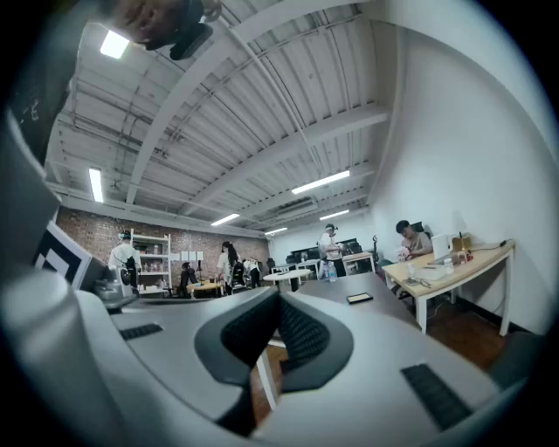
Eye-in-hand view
Quick one: point column 393, row 278 nearer the lens than point column 261, row 130? (Y/N)
=> Y.
From this vantage point, how far off is point column 219, row 271? Answer in a sentence.
=> From the lens, point column 219, row 271 is about 2.42m away.
Need the farther of point column 209, row 233 and point column 376, row 183 from the camera. Answer in a sentence.
=> Of the pair point column 209, row 233 and point column 376, row 183, the one farther out is point column 209, row 233.
Give me the depth of point column 320, row 181. Answer in a sentence.
=> Point column 320, row 181 has a depth from the camera of 2.51m.
